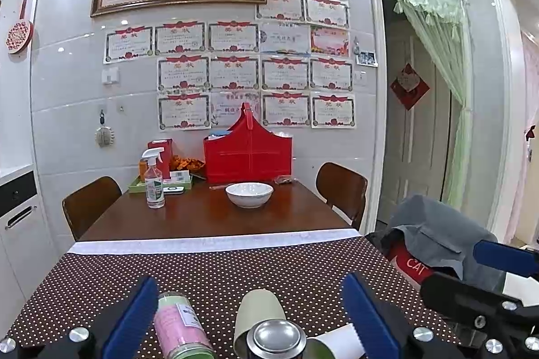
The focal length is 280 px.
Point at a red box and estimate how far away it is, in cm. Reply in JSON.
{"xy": [250, 154], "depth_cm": 125.6}
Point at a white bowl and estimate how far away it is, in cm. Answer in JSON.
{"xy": [260, 196], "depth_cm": 92.2}
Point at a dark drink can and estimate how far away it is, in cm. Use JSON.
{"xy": [275, 343], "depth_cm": 25.7}
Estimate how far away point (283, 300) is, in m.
0.483
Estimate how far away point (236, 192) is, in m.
1.009
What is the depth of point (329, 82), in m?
1.375
